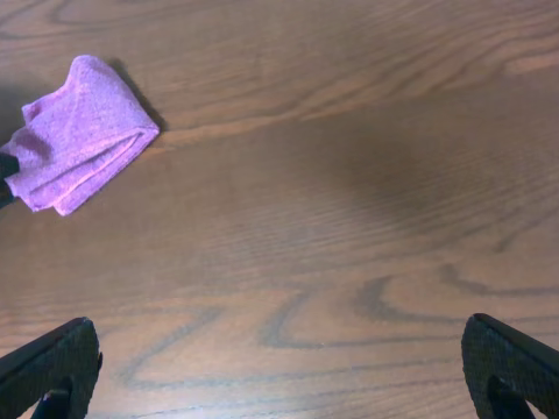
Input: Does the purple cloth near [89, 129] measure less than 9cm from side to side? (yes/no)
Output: No
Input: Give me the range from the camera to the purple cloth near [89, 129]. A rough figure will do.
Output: 40cm
